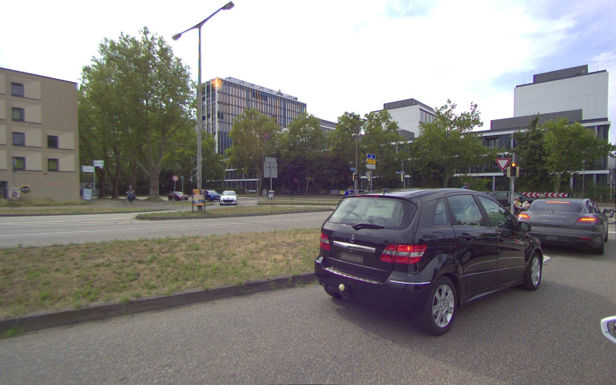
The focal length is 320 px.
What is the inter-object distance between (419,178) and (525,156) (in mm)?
13299

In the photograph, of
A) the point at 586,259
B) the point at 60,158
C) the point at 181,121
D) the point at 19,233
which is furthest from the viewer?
the point at 181,121

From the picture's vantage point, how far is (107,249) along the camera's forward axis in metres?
5.76

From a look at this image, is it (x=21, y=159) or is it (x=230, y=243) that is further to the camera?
(x=21, y=159)

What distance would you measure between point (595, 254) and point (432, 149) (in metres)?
36.9

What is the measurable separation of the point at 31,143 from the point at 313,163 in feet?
126

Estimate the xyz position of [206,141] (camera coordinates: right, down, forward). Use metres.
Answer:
(-24.34, -11.94, 74.30)

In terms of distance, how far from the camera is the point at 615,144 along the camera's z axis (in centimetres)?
3339

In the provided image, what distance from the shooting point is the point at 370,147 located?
152 feet

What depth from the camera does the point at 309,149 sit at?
54032 mm

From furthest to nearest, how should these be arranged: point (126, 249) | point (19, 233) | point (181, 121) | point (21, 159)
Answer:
point (181, 121) → point (21, 159) → point (19, 233) → point (126, 249)

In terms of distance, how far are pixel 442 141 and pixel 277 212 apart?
1221 inches

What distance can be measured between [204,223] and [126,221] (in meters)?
3.44

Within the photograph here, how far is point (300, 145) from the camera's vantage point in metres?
55.0

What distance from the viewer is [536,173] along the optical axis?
3730 centimetres

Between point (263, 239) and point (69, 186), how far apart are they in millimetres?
44625

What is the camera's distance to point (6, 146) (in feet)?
119

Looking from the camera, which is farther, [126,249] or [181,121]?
[181,121]

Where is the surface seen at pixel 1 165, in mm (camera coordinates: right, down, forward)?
(-35175, -3197, 36006)

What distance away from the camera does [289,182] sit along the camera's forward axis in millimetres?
59919

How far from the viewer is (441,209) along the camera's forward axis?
146 inches

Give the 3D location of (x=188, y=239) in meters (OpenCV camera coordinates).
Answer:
(-2.68, 0.94, 6.98)

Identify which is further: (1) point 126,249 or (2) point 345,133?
(2) point 345,133
